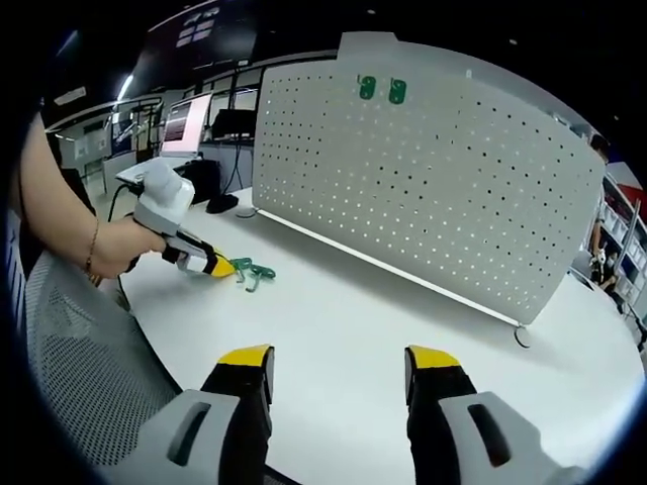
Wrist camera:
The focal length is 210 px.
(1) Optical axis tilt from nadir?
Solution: 60°.
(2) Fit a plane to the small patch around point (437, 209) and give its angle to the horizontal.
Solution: 89°.
